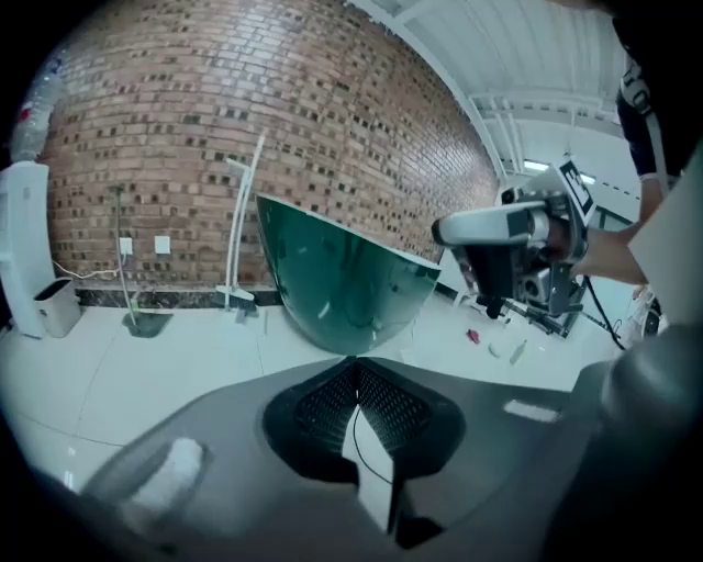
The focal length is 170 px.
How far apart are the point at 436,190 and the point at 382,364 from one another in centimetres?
194.8

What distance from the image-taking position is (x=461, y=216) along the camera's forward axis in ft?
0.382

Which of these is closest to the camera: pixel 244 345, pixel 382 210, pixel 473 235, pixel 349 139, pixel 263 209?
pixel 473 235

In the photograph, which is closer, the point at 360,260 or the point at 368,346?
the point at 360,260

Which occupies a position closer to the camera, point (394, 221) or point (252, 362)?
point (252, 362)

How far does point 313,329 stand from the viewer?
0.706m

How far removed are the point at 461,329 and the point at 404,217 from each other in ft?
4.052

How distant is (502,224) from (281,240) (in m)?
0.495

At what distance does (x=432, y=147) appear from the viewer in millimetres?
1276

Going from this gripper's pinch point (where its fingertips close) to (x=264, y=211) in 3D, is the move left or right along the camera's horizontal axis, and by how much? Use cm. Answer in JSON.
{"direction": "left", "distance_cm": 28.7}

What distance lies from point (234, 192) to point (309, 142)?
1.658 ft

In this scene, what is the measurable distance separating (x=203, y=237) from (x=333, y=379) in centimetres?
103.9

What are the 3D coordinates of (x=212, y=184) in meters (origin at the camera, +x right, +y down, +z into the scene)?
(-0.721, -0.468, 0.619)

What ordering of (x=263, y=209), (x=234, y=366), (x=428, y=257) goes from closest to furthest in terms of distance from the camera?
(x=263, y=209) → (x=234, y=366) → (x=428, y=257)

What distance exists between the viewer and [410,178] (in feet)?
4.248

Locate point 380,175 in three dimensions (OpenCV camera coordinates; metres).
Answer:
(0.189, -0.774, 1.132)

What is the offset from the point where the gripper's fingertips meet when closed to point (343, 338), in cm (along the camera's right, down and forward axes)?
(-6.3, 22.4, 61.2)

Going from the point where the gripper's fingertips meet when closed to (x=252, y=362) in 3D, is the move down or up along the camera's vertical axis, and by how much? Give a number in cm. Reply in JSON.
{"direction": "down", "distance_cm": 32.8}

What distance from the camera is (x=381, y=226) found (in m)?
1.347

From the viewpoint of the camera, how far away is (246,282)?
928mm

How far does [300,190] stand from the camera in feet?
2.921

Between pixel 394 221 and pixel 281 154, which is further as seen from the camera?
pixel 394 221

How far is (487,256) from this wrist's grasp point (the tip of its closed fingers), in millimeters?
134

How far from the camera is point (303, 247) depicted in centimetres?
44.2

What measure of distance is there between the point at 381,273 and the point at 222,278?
92.6 cm

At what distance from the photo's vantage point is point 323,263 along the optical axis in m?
0.461

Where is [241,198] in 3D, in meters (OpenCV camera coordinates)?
(-0.509, -0.354, 0.613)
